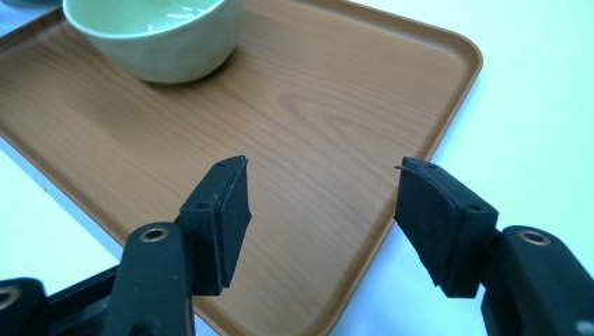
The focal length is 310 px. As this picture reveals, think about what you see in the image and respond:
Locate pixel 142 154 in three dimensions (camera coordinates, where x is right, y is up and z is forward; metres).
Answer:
(-0.106, 0.009, 0.208)

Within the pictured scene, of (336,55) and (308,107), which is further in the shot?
(336,55)

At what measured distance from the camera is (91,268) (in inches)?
6.71

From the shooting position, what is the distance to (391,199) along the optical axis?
175 mm

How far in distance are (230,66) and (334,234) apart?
165 millimetres

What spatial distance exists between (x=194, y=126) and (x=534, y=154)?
0.737ft

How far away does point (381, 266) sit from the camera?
158mm

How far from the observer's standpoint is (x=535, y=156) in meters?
0.187

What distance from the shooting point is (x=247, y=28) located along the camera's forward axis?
0.915 ft

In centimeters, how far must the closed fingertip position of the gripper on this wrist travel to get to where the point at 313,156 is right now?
8.5

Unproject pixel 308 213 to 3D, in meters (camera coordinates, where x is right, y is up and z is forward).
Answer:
(0.007, -0.026, 0.175)

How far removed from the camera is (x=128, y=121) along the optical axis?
0.226 m

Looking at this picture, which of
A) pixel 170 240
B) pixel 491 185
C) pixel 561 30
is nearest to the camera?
pixel 170 240

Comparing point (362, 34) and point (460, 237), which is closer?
point (460, 237)

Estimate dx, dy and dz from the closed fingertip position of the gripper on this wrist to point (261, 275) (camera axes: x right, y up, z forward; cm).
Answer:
(-2.7, -4.9, 4.5)

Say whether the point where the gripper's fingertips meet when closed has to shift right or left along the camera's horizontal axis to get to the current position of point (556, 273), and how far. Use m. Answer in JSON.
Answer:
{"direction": "right", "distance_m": 0.040}

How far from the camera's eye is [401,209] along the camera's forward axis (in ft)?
0.346

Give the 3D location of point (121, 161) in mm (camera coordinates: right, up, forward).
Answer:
(-119, 4, 205)

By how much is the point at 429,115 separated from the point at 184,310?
0.655 ft

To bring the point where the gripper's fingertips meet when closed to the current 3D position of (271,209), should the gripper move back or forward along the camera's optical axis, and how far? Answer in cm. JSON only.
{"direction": "forward", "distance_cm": 6.6}

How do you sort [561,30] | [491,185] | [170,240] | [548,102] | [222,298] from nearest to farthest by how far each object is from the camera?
1. [170,240]
2. [222,298]
3. [491,185]
4. [548,102]
5. [561,30]

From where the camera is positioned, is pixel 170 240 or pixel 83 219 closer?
pixel 170 240

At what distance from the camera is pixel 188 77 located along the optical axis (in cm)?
22.2

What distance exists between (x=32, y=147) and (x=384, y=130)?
248mm

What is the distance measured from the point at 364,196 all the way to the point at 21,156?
241 mm

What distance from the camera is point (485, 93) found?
0.717ft
